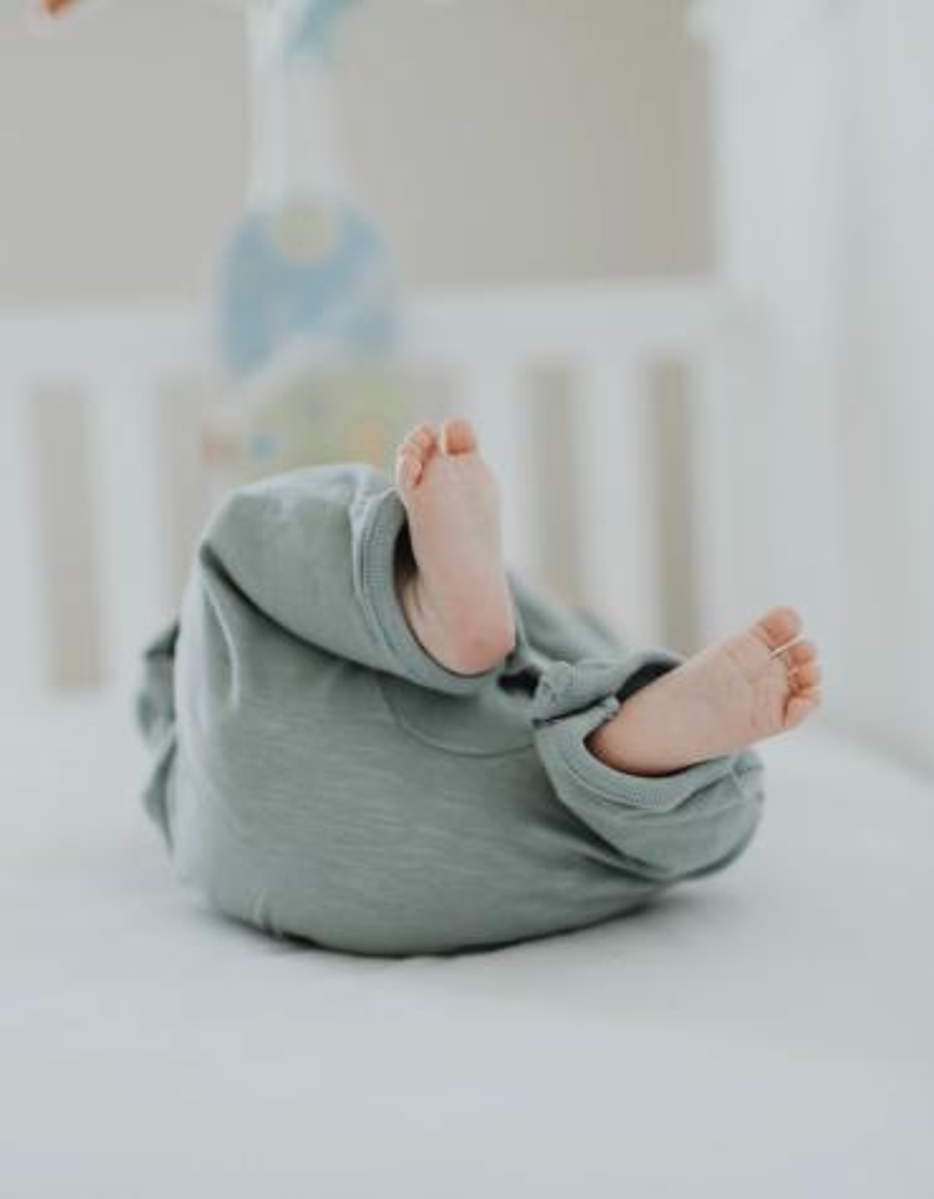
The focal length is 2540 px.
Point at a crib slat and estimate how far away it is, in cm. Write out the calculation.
Position in the image: (130, 521)
Opposite edges: (127, 379), (132, 680)
Span in pixels = sqrt((132 - 127)**2 + (680 - 379)**2) = 301 px
Physical span ~ 22.0 cm
Distance = focal length * physical span / span in pixels = 2540 * 22.0 / 301 = 185.6 cm
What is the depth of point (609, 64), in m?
2.526
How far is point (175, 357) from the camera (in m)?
1.819
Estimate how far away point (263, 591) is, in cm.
107.3
